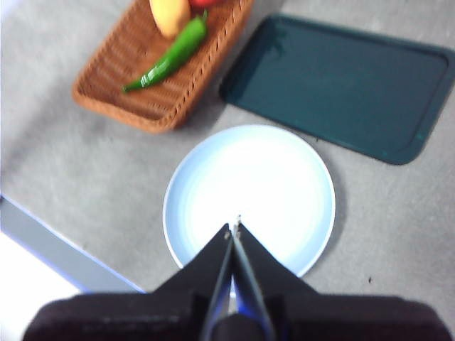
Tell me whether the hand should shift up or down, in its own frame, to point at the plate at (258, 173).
down
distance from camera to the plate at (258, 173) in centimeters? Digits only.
39.4
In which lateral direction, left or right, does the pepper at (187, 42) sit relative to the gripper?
left
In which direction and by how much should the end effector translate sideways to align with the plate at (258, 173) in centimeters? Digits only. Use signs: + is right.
+3.2
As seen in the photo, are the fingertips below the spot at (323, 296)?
no
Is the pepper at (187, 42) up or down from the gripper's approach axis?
up
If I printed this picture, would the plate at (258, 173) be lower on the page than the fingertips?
no
